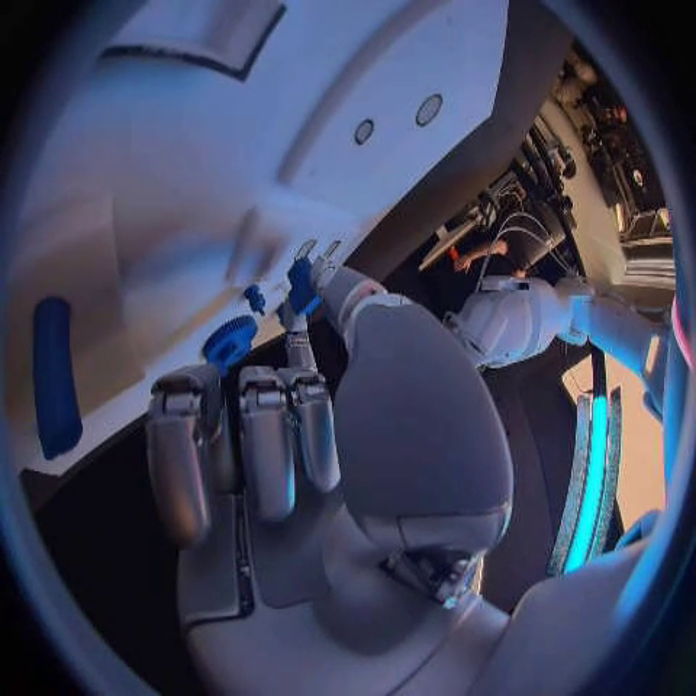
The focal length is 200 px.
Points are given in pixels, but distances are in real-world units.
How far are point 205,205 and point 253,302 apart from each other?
0.092 m

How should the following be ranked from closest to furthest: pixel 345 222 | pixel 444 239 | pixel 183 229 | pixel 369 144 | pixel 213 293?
pixel 183 229 < pixel 369 144 < pixel 213 293 < pixel 345 222 < pixel 444 239

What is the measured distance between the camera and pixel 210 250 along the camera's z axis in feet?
0.283

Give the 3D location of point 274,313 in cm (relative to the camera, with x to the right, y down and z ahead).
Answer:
(-8.7, -3.5, 24.0)

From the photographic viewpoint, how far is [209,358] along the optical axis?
16.7 centimetres

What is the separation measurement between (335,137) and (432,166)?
146mm

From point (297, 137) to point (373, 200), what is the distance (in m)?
0.101

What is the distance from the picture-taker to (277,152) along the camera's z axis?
68 millimetres

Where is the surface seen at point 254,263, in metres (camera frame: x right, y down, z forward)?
(-0.058, -0.044, 0.115)

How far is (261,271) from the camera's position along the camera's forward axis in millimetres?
130

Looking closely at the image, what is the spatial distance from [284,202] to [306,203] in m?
0.016

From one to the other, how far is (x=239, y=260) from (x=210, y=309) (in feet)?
0.165

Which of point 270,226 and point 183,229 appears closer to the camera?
point 183,229

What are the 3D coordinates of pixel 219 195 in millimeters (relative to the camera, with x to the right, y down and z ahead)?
(-54, -54, 65)

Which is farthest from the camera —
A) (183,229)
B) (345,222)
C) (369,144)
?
(345,222)

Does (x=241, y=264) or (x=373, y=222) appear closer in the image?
(x=241, y=264)

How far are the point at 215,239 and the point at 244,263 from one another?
0.026m

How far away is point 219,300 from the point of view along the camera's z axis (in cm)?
13.0

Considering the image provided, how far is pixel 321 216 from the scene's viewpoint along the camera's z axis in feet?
0.413

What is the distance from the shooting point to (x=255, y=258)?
0.113m

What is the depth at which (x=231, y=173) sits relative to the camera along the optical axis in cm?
6.1

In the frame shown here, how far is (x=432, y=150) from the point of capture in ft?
0.421
